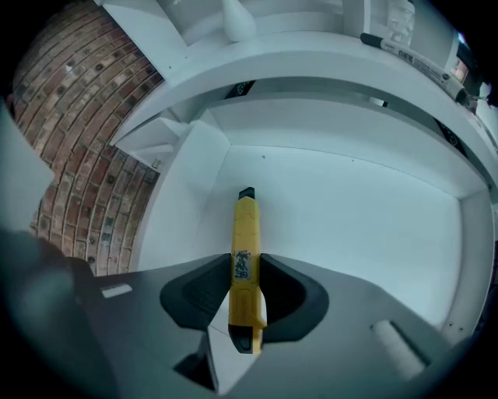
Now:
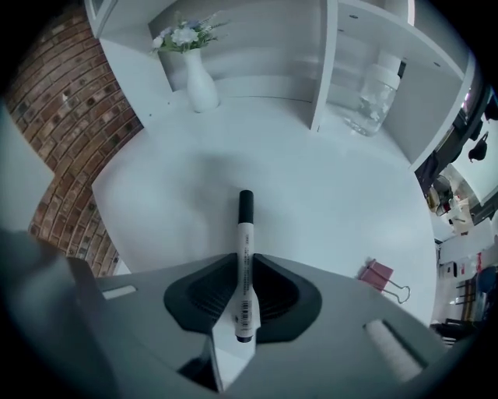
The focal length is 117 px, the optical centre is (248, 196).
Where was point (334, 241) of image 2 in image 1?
out of view
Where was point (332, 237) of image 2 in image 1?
out of view
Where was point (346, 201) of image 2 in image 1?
out of view
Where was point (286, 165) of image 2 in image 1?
out of view
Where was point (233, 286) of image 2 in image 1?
on the gripper
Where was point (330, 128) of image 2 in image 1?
out of view
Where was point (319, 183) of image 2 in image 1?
out of view
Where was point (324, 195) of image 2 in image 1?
out of view
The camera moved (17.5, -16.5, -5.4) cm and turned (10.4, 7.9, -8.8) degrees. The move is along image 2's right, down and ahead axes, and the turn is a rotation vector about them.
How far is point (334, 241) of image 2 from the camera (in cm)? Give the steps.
Match in image 1: out of view, so can't triangulate
Depth by eye ≈ 10.6 cm
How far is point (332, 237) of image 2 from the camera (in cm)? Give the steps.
Match in image 1: out of view, so can't triangulate
Depth by eye ≈ 10.9 cm
